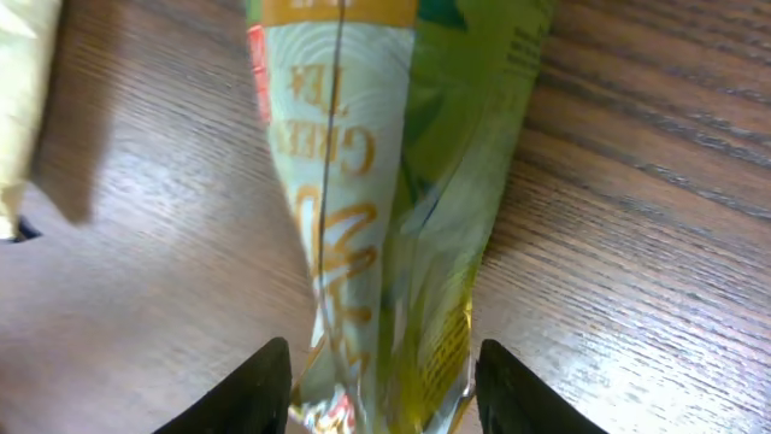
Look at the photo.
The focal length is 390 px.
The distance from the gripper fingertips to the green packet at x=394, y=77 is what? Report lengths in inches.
around 2.6in

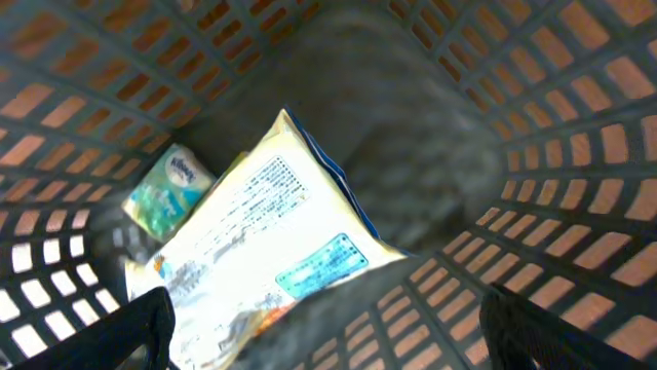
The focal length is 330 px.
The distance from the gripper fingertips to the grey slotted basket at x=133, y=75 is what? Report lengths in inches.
around 8.0in

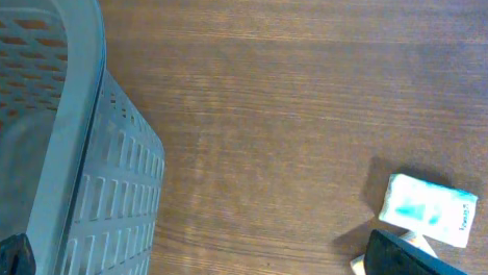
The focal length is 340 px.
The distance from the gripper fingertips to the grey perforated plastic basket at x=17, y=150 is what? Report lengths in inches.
around 17.1in

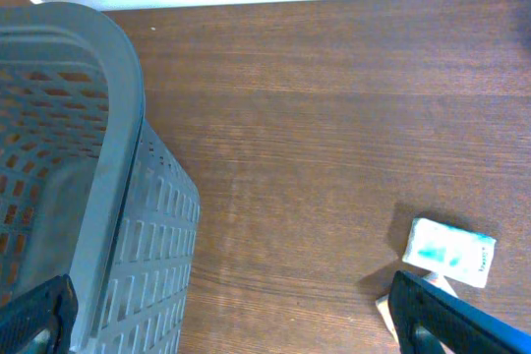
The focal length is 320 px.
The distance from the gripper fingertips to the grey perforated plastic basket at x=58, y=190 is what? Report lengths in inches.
around 17.2in

